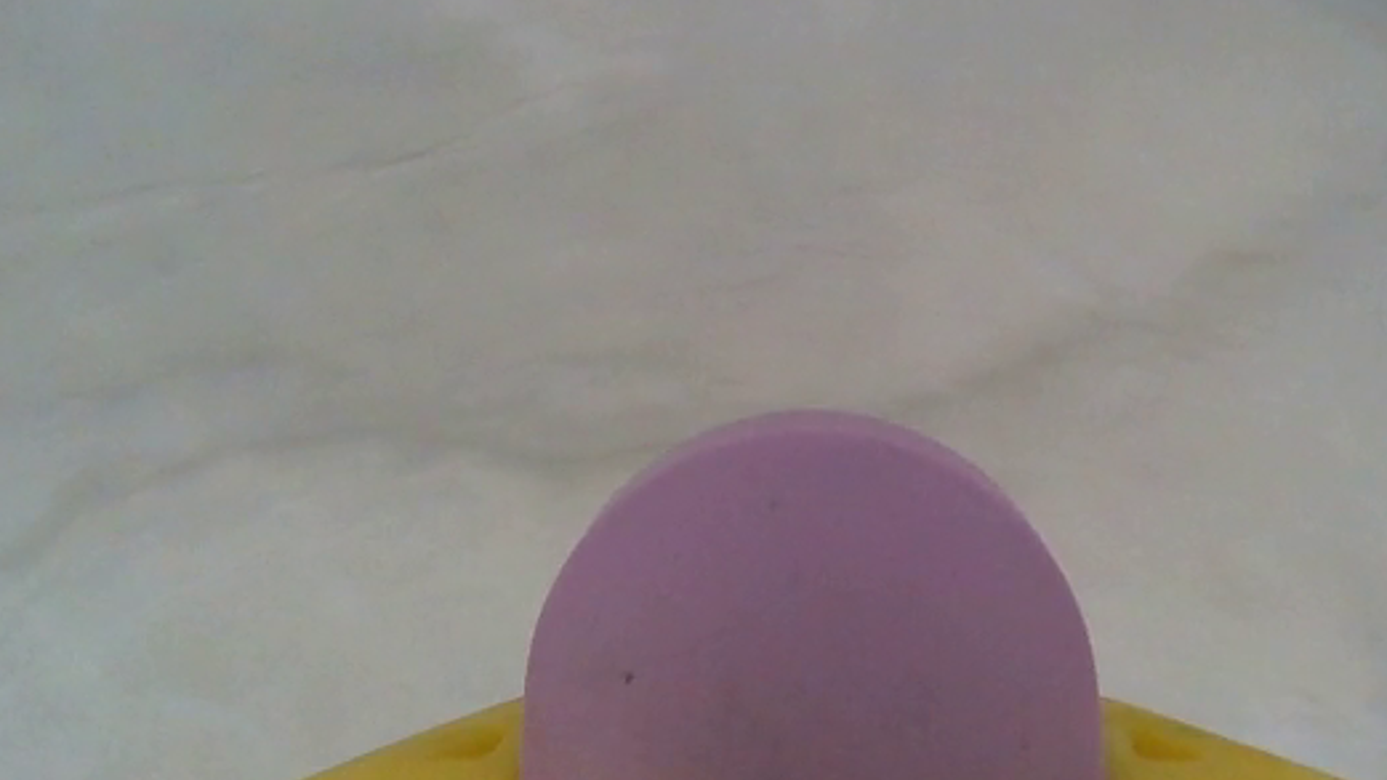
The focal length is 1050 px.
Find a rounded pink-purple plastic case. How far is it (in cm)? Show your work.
Position in the image: (813, 762)
Edge pixels: (525, 706), (1098, 706)
Size in the image = 1098 - 525 = 573 px
Actual size ≈ 3.8 cm
Depth = focal length · actual size / size in the image = 1050 · 3.8 / 573 = 7.0 cm
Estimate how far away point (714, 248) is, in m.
0.177
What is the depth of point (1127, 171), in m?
0.184
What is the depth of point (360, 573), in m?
0.167
